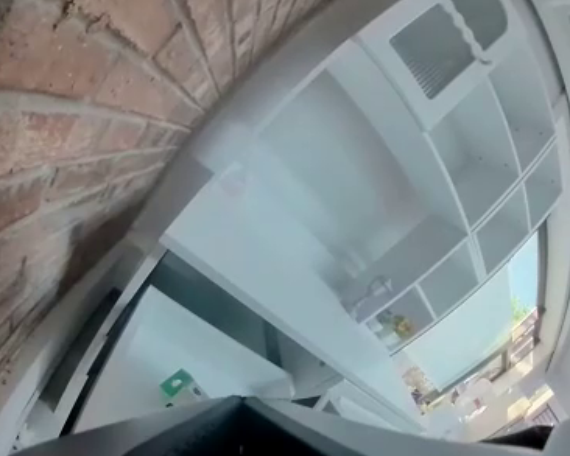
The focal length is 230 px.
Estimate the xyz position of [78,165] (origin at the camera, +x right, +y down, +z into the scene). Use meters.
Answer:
(-0.216, -0.082, 0.200)

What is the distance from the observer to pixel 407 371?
2.108m

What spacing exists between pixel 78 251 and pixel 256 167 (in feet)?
2.088

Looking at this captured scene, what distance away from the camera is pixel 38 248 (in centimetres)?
19.5

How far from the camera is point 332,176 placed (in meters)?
0.929

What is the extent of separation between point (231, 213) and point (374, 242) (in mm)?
751

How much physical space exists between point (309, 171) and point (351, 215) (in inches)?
10.06

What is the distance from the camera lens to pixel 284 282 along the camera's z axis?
0.456m

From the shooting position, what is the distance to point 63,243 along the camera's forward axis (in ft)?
0.872

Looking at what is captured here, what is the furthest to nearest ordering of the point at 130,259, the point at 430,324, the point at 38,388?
1. the point at 430,324
2. the point at 130,259
3. the point at 38,388

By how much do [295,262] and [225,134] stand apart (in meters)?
0.517

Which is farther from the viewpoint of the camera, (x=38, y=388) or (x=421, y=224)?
(x=421, y=224)

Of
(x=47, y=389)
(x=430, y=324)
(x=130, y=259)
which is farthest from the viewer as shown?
(x=430, y=324)

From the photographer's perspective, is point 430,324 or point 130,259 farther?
point 430,324

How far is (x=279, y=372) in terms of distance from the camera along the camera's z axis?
420 millimetres

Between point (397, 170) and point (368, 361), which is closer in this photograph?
point (368, 361)

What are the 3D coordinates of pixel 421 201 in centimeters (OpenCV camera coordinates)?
(56.6, -12.6, 97.0)

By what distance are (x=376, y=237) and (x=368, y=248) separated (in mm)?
59

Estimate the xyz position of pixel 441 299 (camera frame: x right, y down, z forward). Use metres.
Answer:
(0.693, 0.275, 0.936)

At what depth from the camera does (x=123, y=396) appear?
0.692ft

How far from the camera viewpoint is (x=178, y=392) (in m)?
0.239

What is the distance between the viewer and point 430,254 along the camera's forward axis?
0.826 m

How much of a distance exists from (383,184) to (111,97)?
3.154 ft
